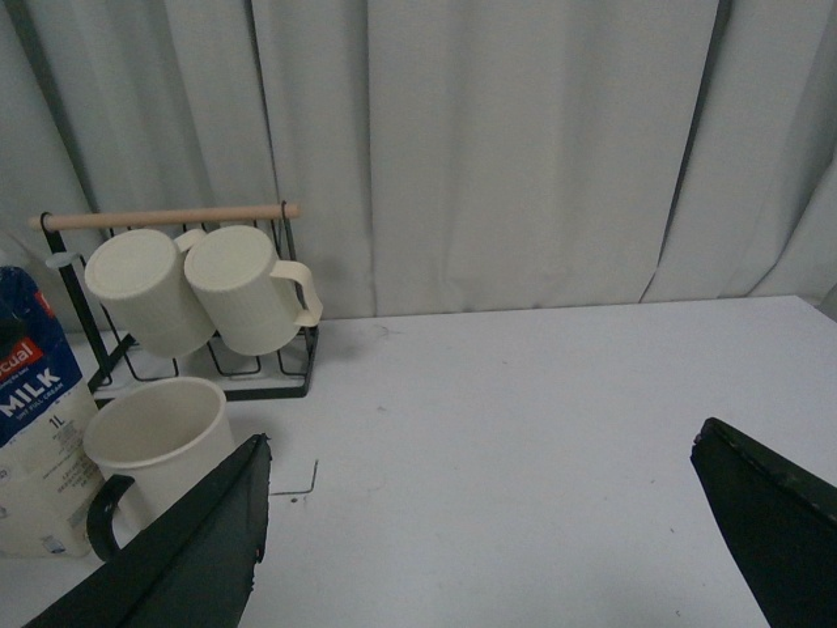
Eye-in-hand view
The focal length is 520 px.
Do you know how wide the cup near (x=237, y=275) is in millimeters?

About 85 mm across.

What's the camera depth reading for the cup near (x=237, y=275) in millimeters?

It's roughly 420 mm from the lens.

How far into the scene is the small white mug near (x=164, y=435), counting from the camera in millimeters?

Roughly 418 mm from the viewpoint.

